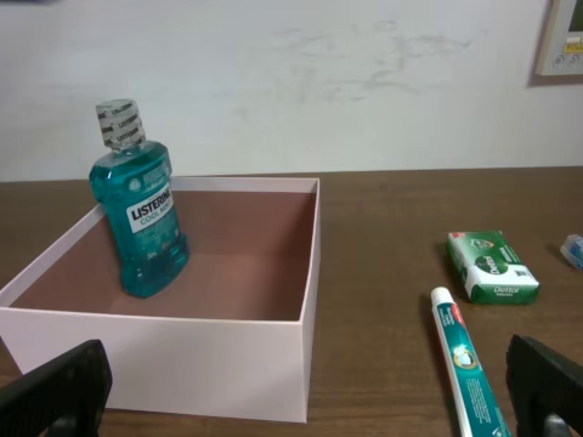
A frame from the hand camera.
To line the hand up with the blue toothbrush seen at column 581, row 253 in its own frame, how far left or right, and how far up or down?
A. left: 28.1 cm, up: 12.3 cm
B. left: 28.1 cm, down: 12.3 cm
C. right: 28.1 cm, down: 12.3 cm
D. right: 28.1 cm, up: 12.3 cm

C.

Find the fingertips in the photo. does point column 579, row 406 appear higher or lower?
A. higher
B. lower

B.

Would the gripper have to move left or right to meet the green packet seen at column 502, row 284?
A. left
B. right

B.

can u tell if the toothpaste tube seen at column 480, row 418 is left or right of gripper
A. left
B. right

B.

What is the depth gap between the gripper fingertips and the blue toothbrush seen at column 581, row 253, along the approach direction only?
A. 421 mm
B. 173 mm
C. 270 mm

C.

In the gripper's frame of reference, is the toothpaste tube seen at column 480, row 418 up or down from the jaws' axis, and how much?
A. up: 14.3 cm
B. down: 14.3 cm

B.

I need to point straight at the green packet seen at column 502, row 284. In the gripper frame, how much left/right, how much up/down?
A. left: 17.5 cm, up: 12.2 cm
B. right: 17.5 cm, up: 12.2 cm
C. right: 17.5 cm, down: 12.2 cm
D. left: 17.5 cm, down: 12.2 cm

C.

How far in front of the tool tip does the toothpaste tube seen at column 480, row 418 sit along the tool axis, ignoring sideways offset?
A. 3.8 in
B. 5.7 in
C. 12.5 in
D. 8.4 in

A.

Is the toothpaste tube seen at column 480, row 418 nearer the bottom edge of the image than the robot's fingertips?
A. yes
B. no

A.

